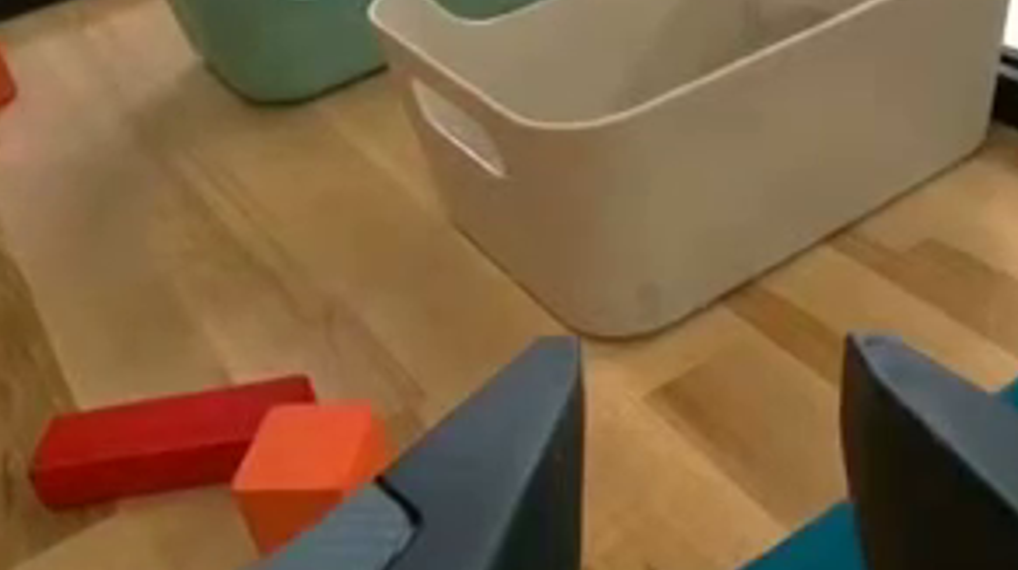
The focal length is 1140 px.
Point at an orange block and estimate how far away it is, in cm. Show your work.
Pixel: (320, 456)
Opposite edges: (242, 506), (369, 407)
Size in the image = √((369 - 242)² + (506 - 407)²) = 161 px
Actual size ≈ 3.8 cm
Distance from the camera = focal length · actual size / size in the image = 1140 · 3.8 / 161 = 26.9 cm
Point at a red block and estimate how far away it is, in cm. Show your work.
Pixel: (155, 445)
Opposite edges: (165, 400), (180, 487)
Size in the image = √((180 - 165)² + (487 - 400)²) = 88 px
Actual size ≈ 2.5 cm
Distance from the camera = focal length · actual size / size in the image = 1140 · 2.5 / 88 = 32.4 cm
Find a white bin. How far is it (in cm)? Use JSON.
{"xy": [676, 117], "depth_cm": 30.7}
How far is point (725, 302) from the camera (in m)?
0.36
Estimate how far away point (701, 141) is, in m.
0.32
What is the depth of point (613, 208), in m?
0.32
